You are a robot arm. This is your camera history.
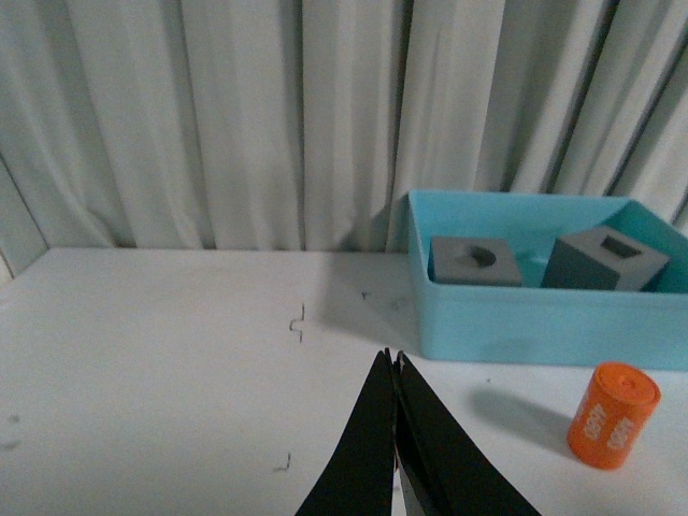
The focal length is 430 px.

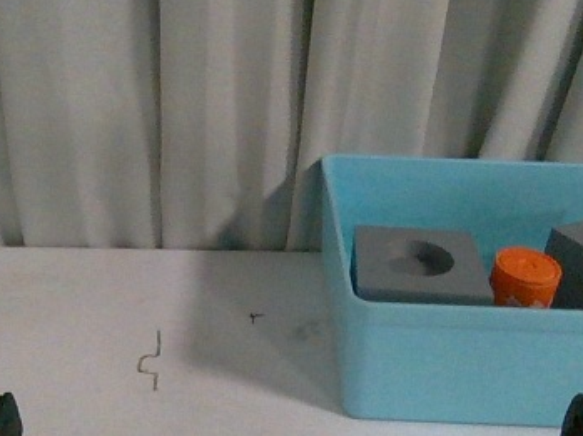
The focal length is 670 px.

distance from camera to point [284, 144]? 59.7 centimeters
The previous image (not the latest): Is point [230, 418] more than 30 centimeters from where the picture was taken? yes
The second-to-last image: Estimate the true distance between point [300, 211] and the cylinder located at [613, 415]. 44.2 centimeters
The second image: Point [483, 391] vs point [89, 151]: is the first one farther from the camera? no
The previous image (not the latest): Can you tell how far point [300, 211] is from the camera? 61.9 centimeters
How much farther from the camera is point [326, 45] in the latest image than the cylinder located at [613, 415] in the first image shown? 22.3 centimeters
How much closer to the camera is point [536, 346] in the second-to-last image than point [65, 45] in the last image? 8.5 centimeters
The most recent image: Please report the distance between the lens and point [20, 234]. 62.4 centimeters
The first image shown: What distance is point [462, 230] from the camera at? 62.0 centimeters
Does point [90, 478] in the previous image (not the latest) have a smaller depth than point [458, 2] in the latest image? yes
